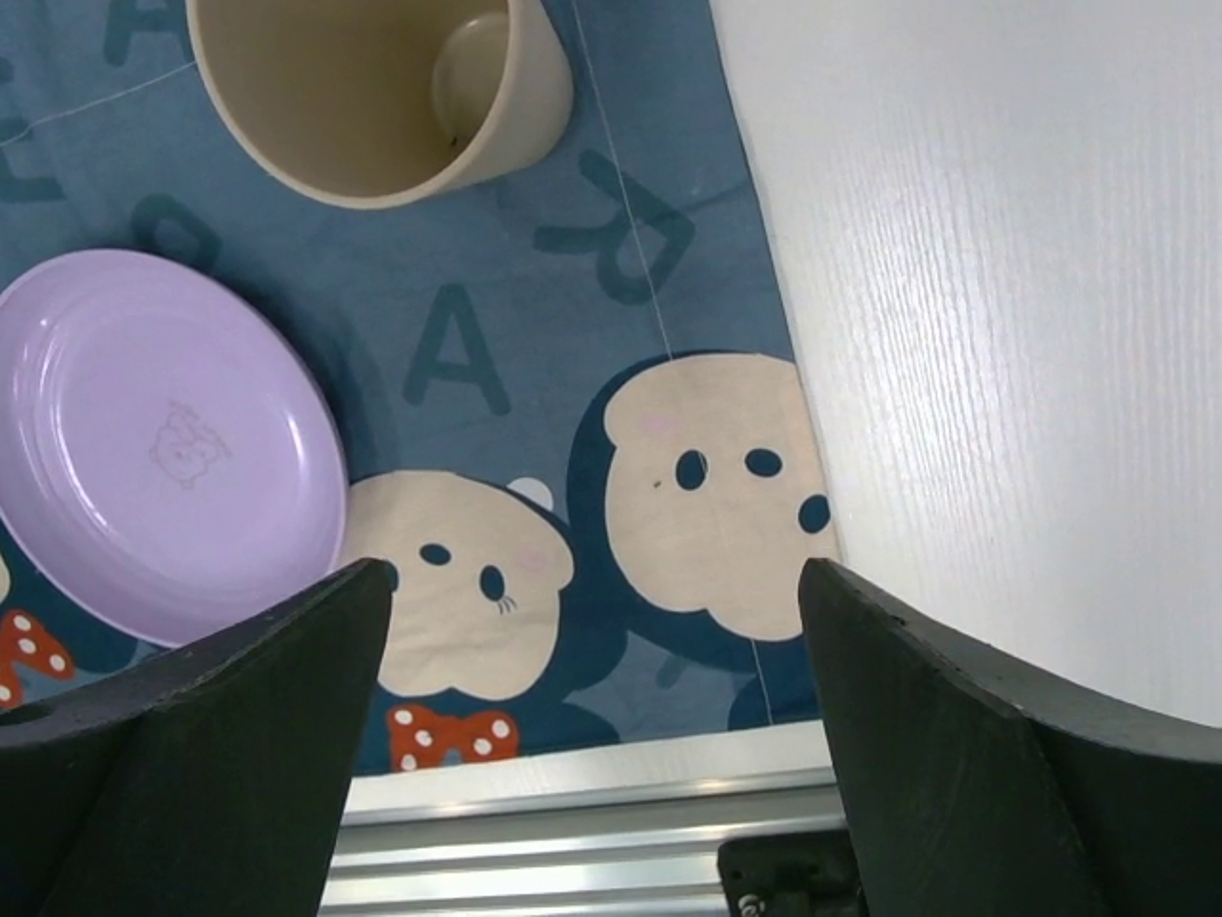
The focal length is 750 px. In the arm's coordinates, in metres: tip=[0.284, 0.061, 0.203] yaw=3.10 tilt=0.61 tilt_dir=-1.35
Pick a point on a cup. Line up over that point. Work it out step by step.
Cup: at (375, 104)
Going straight down, the gripper lands at: (674, 391)
Error right in the picture: about -0.101 m
Error up in the picture: about 0.107 m
Picture right, in the arm's axes = (cos(yaw), sin(yaw)) = (cos(3.10), sin(3.10)) = (-0.999, 0.042)
Picture up, in the arm's axes = (-sin(yaw), cos(yaw)) = (-0.042, -0.999)
Move = error right * picture right + error up * picture up = -0.101 * (-0.999, 0.042) + 0.107 * (-0.042, -0.999) = (0.096, -0.111) m
New position = tip + move = (0.284, 0.061) + (0.096, -0.111) = (0.380, -0.050) m
Distance to move = sqrt(0.096^2 + (-0.111)^2) = 0.147 m
Lined up before moving (within 0.02 m)? 0.147 >= 0.02, so no
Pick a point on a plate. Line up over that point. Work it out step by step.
Plate: at (176, 482)
Going straight down, the gripper lands at: (674, 391)
Error right in the picture: about -0.252 m
Error up in the picture: about -0.058 m
Picture right, in the arm's axes = (cos(yaw), sin(yaw)) = (cos(3.10), sin(3.10)) = (-0.999, 0.042)
Picture up, in the arm's axes = (-sin(yaw), cos(yaw)) = (-0.042, -0.999)
Move = error right * picture right + error up * picture up = -0.252 * (-0.999, 0.042) + (-0.058) * (-0.042, -0.999) = (0.254, 0.047) m
New position = tip + move = (0.284, 0.061) + (0.254, 0.047) = (0.538, 0.108) m
Distance to move = sqrt(0.254^2 + 0.047^2) = 0.258 m
Lined up before moving (within 0.02 m)? 0.258 >= 0.02, so no
